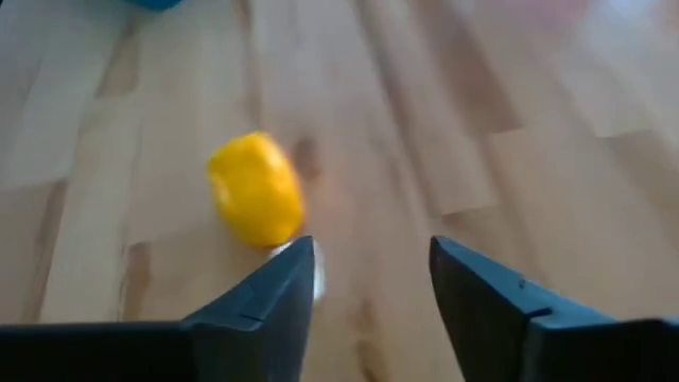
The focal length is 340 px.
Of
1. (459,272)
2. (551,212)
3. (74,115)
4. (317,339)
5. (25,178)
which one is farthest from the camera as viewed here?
(74,115)

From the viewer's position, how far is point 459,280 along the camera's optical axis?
3.32 inches

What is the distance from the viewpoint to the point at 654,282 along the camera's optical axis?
18.4 cm

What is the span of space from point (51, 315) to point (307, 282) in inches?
7.26

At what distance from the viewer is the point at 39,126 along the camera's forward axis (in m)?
0.250

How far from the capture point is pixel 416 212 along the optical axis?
20.8 cm

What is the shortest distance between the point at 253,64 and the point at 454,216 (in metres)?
0.193

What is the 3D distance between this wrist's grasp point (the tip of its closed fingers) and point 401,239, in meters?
0.094

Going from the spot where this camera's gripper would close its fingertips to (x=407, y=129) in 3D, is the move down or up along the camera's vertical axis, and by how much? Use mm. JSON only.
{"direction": "up", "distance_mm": 61}

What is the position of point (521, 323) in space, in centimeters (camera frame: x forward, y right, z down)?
(6.1, 3.1, 2.3)

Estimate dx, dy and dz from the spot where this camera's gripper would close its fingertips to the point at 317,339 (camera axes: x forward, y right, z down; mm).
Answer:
(67, -25, 57)

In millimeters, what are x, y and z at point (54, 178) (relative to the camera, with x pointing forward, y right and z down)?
(227, -194, -9)

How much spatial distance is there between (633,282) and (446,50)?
0.200 m

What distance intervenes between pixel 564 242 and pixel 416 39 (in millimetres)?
188

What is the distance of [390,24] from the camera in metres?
0.291

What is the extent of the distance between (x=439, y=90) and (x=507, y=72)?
0.185ft

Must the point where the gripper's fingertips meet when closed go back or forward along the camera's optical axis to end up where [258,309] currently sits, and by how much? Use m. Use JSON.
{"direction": "back", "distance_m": 0.047}

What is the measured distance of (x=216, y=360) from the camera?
0.041 metres

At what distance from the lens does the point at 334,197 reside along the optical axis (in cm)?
21.4

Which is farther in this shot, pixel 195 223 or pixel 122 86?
pixel 122 86

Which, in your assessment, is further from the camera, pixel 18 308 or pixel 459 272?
pixel 18 308

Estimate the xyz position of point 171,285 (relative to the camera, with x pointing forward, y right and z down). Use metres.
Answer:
(0.191, -0.097, 0.052)

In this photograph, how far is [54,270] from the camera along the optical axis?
0.647 ft

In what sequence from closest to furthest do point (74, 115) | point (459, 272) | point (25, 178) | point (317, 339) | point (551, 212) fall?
point (459, 272) → point (317, 339) → point (551, 212) → point (25, 178) → point (74, 115)

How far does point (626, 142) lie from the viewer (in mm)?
227

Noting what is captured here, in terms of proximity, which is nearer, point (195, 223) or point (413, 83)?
point (195, 223)

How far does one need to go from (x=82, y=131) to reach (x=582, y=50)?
0.384 metres
